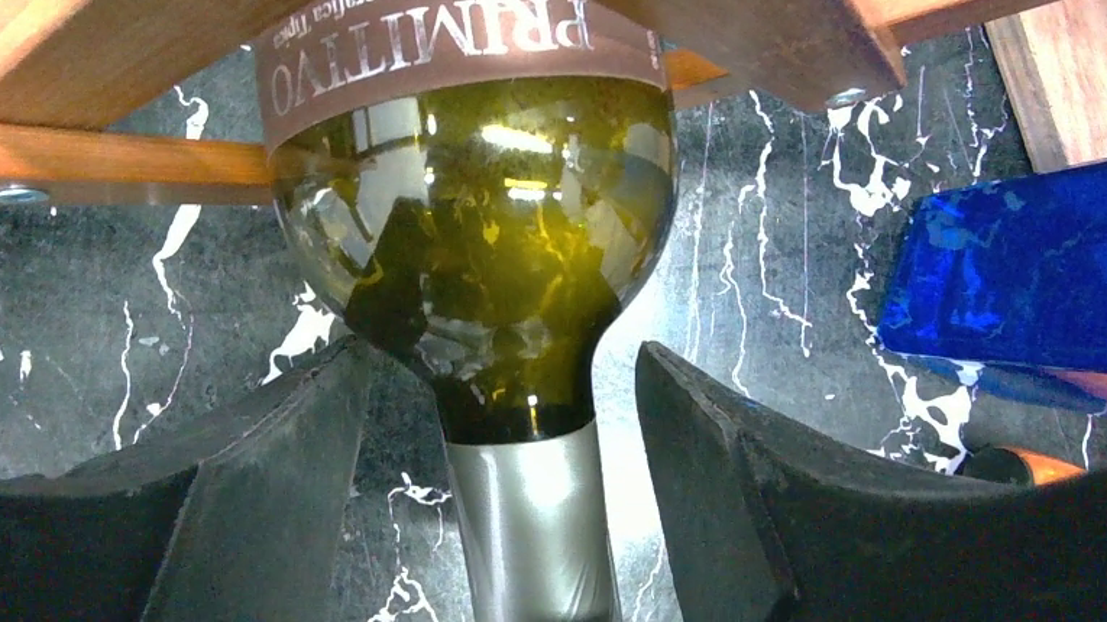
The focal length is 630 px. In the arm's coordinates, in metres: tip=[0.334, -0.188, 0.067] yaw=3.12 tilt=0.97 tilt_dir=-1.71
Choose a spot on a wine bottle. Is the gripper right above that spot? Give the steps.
Wine bottle: pixel (486, 246)
Going straight down, the gripper lands at: (499, 355)
Offset right in the image ≈ -0.010 m
Offset up in the image ≈ 0.018 m
Image right, in the arm's axes = (cos(yaw), sin(yaw)) = (cos(3.12), sin(3.12)) = (-1.000, 0.022)
Image up, in the arm's axes = (-sin(yaw), cos(yaw)) = (-0.022, -1.000)
Move = offset right * image right + offset up * image up = -0.010 * (-1.000, 0.022) + 0.018 * (-0.022, -1.000) = (0.010, -0.018) m
New position = tip + move = (0.334, -0.188) + (0.010, -0.018) = (0.344, -0.206) m
Distance to move = sqrt(0.010^2 + (-0.018)^2) = 0.021 m
Lined up (within 0.02 m)? 0.021 >= 0.02, so no
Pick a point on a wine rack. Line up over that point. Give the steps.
Wine rack: pixel (81, 29)
Going straight down, the gripper lands at: (499, 355)
Offset right in the image ≈ -0.060 m
Offset up in the image ≈ 0.040 m
Image right, in the arm's axes = (cos(yaw), sin(yaw)) = (cos(3.12), sin(3.12)) = (-1.000, 0.022)
Image up, in the arm's axes = (-sin(yaw), cos(yaw)) = (-0.022, -1.000)
Move = offset right * image right + offset up * image up = -0.060 * (-1.000, 0.022) + 0.040 * (-0.022, -1.000) = (0.059, -0.041) m
New position = tip + move = (0.334, -0.188) + (0.059, -0.041) = (0.393, -0.229) m
Distance to move = sqrt(0.059^2 + (-0.041)^2) = 0.072 m
Lined up before the move (within 0.02 m)? 0.072 >= 0.02, so no
